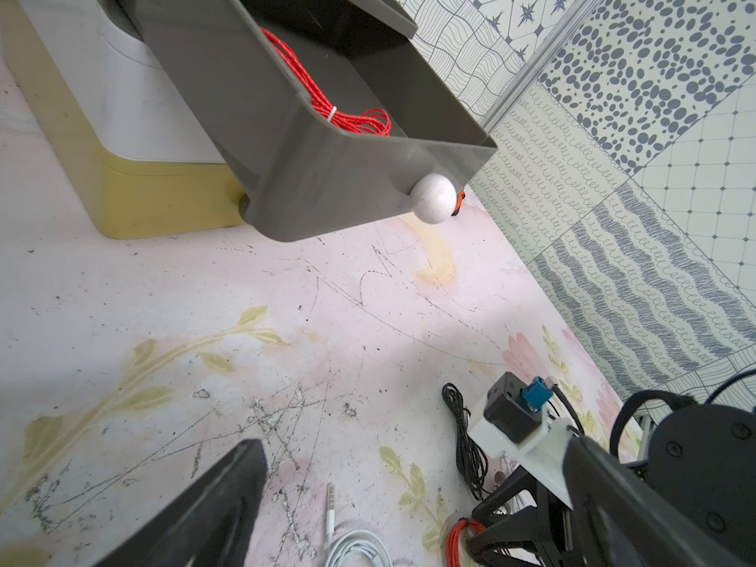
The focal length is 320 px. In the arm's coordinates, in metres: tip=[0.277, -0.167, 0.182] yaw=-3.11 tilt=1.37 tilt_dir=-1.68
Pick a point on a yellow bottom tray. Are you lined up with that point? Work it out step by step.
Yellow bottom tray: pixel (142, 199)
Where the gripper would land, going straight down: (258, 562)
Gap right in the image ≈ -0.156 m
Gap up in the image ≈ 0.162 m
Image right, in the arm's axes = (cos(yaw), sin(yaw)) = (cos(-3.11), sin(-3.11)) = (-1.000, -0.032)
Image up, in the arm's axes = (-sin(yaw), cos(yaw)) = (0.032, -1.000)
Move = gap right × image right + gap up × image up = -0.156 × (-1.000, -0.032) + 0.162 × (0.032, -1.000) = (0.161, -0.157) m
New position = tip + move = (0.277, -0.167) + (0.161, -0.157) = (0.438, -0.324) m
Length of the move = √(0.161² + (-0.157)²) = 0.225 m
Lined up (within 0.02 m)? 0.225 ≥ 0.02, so no
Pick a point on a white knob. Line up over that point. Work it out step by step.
White knob: pixel (432, 195)
Where the gripper would land, going straight down: (258, 562)
Gap right in the image ≈ 0.002 m
Gap up in the image ≈ 0.130 m
Image right, in the arm's axes = (cos(yaw), sin(yaw)) = (cos(-3.11), sin(-3.11)) = (-1.000, -0.032)
Image up, in the arm's axes = (-sin(yaw), cos(yaw)) = (0.032, -1.000)
Move = gap right × image right + gap up × image up = 0.002 × (-1.000, -0.032) + 0.130 × (0.032, -1.000) = (0.002, -0.130) m
New position = tip + move = (0.277, -0.167) + (0.002, -0.130) = (0.279, -0.297) m
Length of the move = √(0.002² + (-0.130)²) = 0.130 m
Lined up before moving (within 0.02 m)? 0.130 ≥ 0.02, so no
